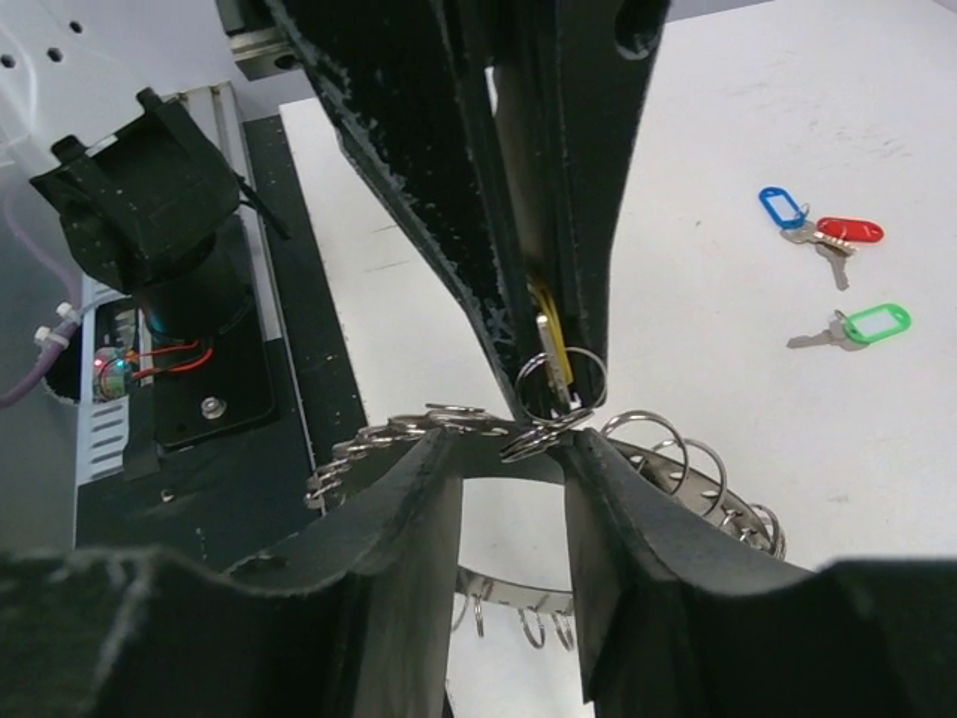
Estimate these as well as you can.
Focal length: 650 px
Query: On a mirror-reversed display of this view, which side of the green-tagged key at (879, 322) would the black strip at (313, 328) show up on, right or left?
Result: Right
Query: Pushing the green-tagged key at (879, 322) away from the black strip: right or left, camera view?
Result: Right
